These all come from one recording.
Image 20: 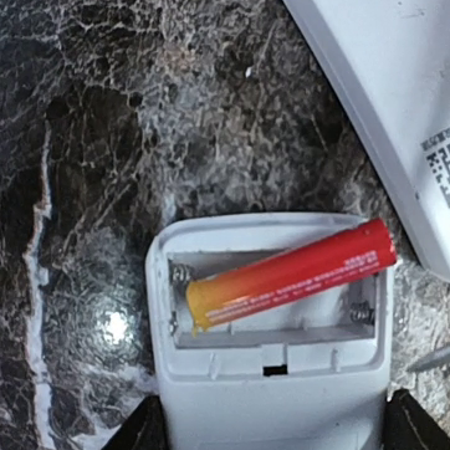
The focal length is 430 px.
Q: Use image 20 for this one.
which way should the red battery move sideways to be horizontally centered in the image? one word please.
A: left
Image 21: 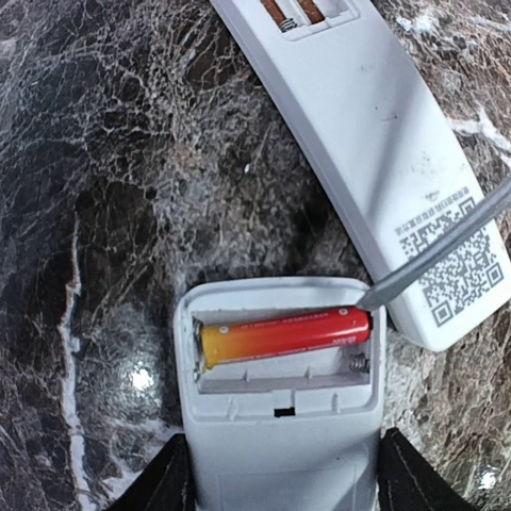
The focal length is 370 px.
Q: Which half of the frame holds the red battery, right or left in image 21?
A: right
